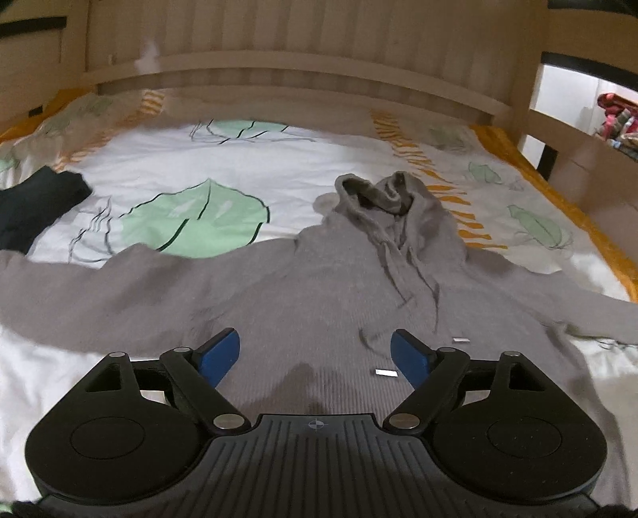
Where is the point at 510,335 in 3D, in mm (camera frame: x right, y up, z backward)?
(206, -72, -258)

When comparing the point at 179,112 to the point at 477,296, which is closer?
the point at 477,296

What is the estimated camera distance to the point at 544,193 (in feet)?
2.005

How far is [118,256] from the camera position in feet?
0.835

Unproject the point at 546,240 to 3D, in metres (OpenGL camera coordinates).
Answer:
(0.446, 0.051, -0.444)

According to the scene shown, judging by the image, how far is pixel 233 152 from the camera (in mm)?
535

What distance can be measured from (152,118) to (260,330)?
915 mm

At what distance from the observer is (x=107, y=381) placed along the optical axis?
0.238ft

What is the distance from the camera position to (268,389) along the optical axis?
0.646 ft

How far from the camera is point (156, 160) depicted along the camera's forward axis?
49.0 centimetres

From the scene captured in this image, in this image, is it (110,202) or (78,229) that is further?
(110,202)

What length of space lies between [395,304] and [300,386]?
5.13 inches

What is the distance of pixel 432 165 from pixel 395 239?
410 millimetres

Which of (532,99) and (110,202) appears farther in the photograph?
(532,99)

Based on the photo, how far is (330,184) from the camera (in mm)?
508

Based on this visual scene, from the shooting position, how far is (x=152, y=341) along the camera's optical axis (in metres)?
0.207

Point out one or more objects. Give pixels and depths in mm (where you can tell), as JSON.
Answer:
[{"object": "black garment", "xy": [32, 203]}, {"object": "wooden headboard", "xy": [319, 80], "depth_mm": 939}, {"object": "large grey hooded sweater", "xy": [319, 295], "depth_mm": 279}]

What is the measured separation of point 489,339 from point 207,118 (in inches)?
34.74
